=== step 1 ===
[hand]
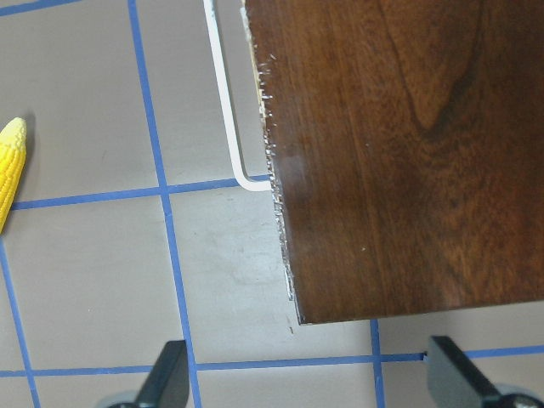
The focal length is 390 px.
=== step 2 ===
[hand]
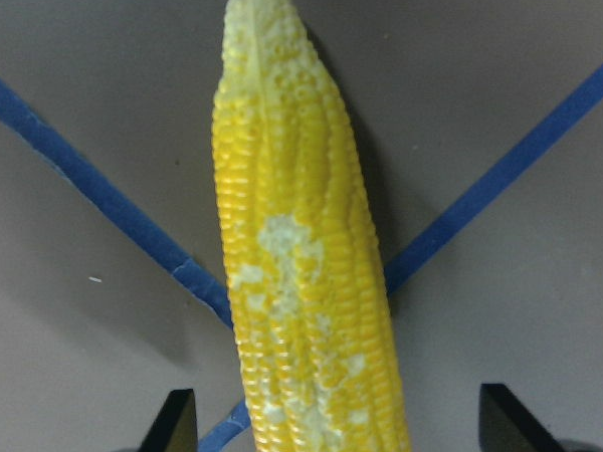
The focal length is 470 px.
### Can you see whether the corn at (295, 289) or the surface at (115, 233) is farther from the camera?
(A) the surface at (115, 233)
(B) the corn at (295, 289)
(A) the surface at (115, 233)

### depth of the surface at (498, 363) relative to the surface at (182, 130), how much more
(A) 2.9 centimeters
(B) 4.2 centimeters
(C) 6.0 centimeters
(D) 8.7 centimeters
(A) 2.9 centimeters

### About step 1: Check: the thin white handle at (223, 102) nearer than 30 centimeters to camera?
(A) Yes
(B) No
(B) No

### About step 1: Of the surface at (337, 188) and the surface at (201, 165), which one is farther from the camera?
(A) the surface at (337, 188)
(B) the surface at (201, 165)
(B) the surface at (201, 165)

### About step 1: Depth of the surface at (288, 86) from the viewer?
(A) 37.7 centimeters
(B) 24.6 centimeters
(B) 24.6 centimeters

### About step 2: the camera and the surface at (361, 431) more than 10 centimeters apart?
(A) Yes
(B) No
(A) Yes

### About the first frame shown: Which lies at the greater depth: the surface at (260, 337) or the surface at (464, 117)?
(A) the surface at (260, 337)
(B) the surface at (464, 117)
(A) the surface at (260, 337)

